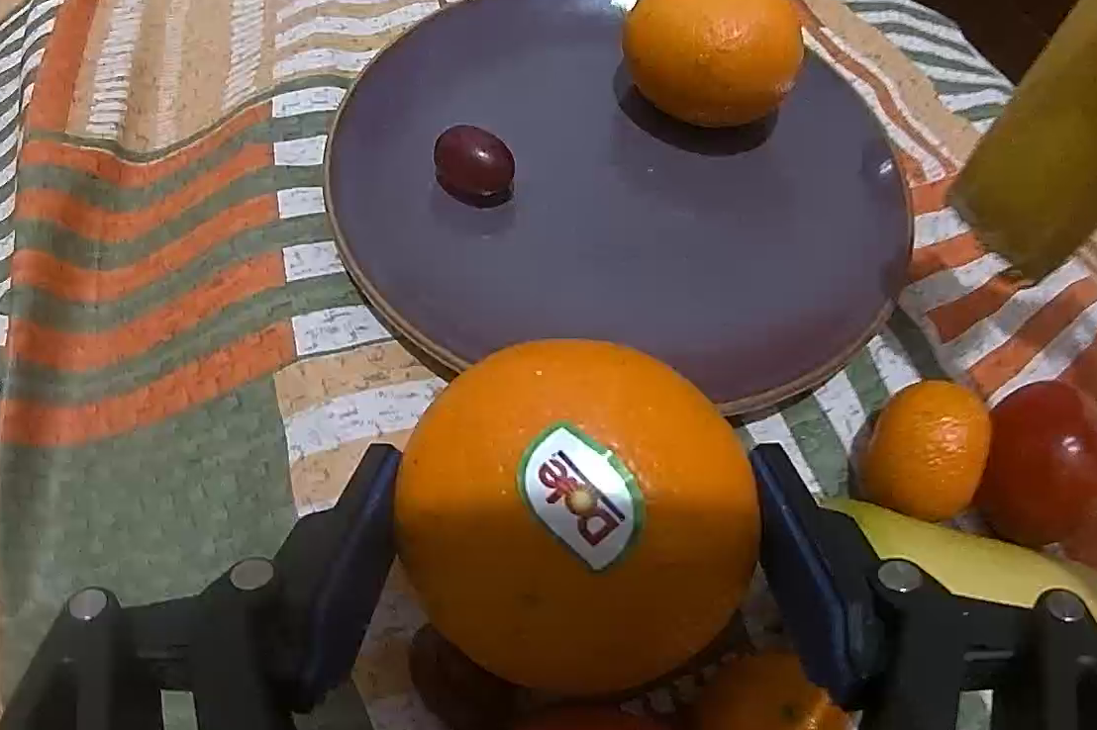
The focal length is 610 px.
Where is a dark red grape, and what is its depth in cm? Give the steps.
Position in the image: (474, 161)
Endpoints: (474, 126), (474, 207)
Span in the image = 207 - 126 = 81 px
True span ≈ 2.5 cm
Depth = focal length * true span / span in the image = 610 * 2.5 / 81 = 18.8 cm
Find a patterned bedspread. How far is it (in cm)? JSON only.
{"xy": [83, 253], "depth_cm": 15.6}
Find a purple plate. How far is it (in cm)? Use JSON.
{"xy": [677, 293], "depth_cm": 17.5}
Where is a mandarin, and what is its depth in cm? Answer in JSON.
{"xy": [925, 451], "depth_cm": 12.5}
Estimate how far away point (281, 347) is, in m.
0.150
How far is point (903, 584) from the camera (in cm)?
6.7
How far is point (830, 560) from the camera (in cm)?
7.5
